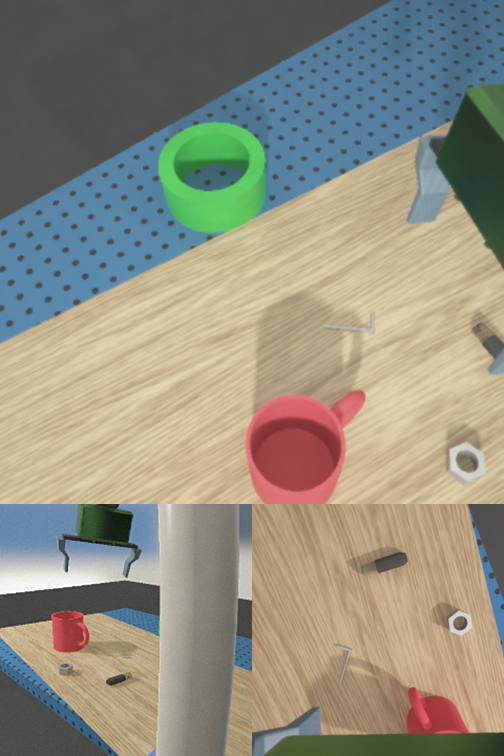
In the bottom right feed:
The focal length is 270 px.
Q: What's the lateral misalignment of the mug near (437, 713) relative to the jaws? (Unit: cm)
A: right by 2.1
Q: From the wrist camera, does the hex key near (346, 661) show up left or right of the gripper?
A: left
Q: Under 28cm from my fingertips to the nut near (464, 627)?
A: yes
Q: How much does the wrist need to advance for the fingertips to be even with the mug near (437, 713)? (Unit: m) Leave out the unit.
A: 0.150
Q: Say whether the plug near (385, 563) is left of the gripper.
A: yes
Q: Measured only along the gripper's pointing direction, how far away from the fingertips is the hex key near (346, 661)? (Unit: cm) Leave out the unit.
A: 16.8
